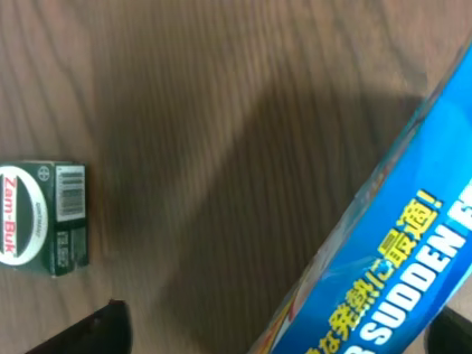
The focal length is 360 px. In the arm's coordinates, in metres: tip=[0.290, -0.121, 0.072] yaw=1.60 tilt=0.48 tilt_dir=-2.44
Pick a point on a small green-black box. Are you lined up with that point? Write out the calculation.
Small green-black box: at (29, 192)
Going straight down, the gripper lands at: (277, 333)
Offset right in the picture ≈ -0.158 m
Offset up in the picture ≈ 0.033 m
Picture right, in the arm's axes = (cos(yaw), sin(yaw)) = (cos(1.60), sin(1.60)) = (-0.029, 1.000)
Picture up, in the arm's axes = (-sin(yaw), cos(yaw)) = (-1.000, -0.029)
Move = offset right * picture right + offset up * picture up = -0.158 * (-0.029, 1.000) + 0.033 * (-1.000, -0.029) = (-0.028, -0.159) m
New position = tip + move = (0.290, -0.121) + (-0.028, -0.159) = (0.262, -0.280) m
Length of the move = sqrt((-0.028)^2 + (-0.159)^2) = 0.161 m
Lined up (within 0.02 m)? 0.161 >= 0.02, so no
